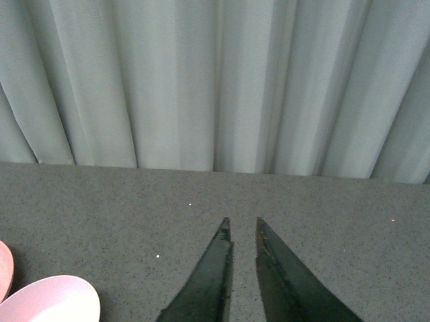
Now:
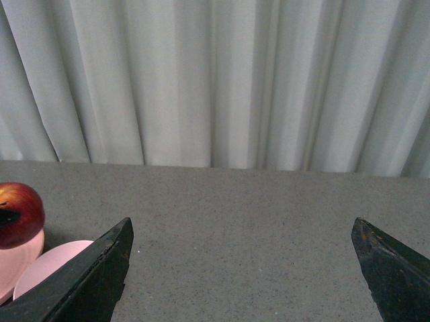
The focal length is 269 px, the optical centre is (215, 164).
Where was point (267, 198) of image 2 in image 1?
[280, 210]
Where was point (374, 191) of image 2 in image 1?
[399, 202]
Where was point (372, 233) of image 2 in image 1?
on the gripper
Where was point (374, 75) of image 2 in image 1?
[409, 69]
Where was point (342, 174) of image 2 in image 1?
[362, 181]
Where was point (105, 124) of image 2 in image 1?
[91, 121]
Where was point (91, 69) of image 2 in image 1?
[72, 56]
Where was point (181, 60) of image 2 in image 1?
[182, 46]
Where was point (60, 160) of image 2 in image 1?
[39, 162]
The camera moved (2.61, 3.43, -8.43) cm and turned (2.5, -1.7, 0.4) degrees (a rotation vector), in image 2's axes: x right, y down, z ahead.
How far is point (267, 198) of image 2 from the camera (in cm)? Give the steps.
In image 1: (280, 210)
Lens distortion: small
Without the rotation = (280, 210) rotated by (-2.5, 1.7, -0.4) degrees = (289, 222)
Shift in y = 222 − 198 = 24 px
Pixels from centre = 222 − 164 = 58 px
Depth = (focal length × move down − pixels from centre × move ahead) ÷ shift = (269 × 3.43 − 58 × (-8.43)) ÷ 24 = (922.67 − (-488.94)) ÷ 24 = 1411.61 ÷ 24 = 58.8 cm
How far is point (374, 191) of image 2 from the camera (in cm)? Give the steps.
In image 1: (399, 202)
Lens distortion: small
Without the rotation = (399, 202) rotated by (-2.5, 1.7, -0.4) degrees = (413, 214)
Shift in x = 413 − 374 = 39 px
Pixels from centre = 413 − 215 = 198 px
Depth = (focal length × move right − pixels from centre × move ahead) ÷ shift = (269 × 2.61 − 198 × (-8.43)) ÷ 39 = (702.09 − (-1669.14)) ÷ 39 = 2371.23 ÷ 39 = 60.8 cm
